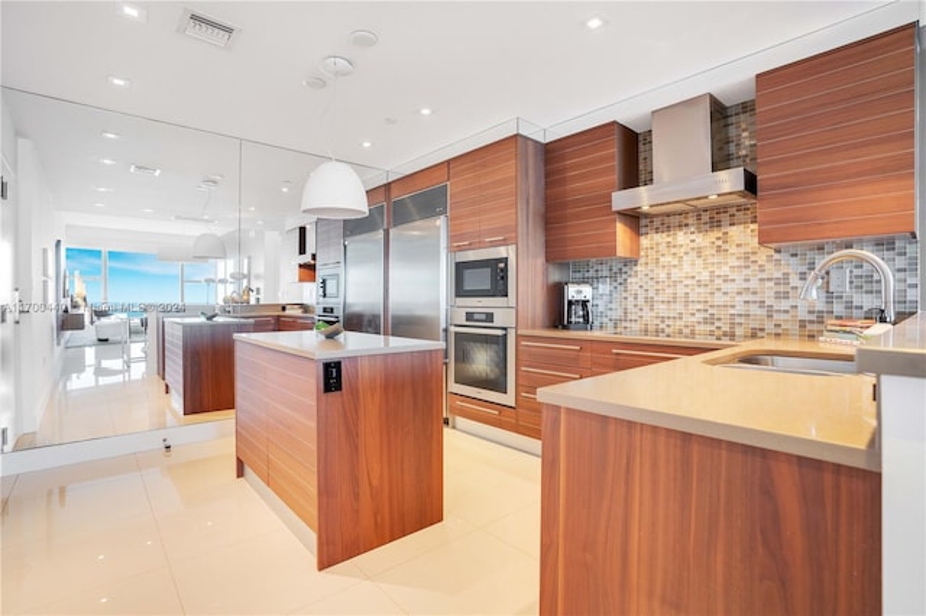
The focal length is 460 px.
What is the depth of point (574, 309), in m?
3.650
